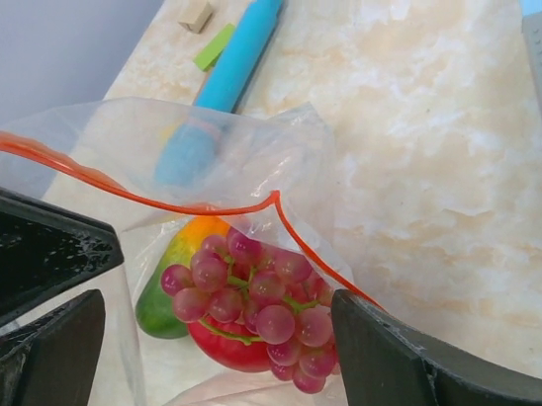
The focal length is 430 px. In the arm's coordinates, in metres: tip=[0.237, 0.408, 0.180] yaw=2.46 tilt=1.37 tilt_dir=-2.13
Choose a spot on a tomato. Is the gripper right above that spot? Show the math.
Tomato: at (239, 356)
Spot straight below the gripper: (322, 351)
Offset right in the image ≈ -0.052 m
Offset up in the image ≈ 0.004 m
Image right, in the arm's axes = (cos(yaw), sin(yaw)) = (cos(2.46), sin(2.46)) = (-0.777, 0.630)
Image up, in the arm's axes = (-sin(yaw), cos(yaw)) = (-0.630, -0.777)
Move = offset right · image right + offset up · image up = -0.052 · (-0.777, 0.630) + 0.004 · (-0.630, -0.777) = (0.038, -0.036) m
Goal = tip + move = (0.237, 0.408) + (0.038, -0.036) = (0.275, 0.372) m
Length of the move = √(0.038² + (-0.036)²) = 0.052 m
Lined up (within 0.02 m)? 0.052 ≥ 0.02, so no
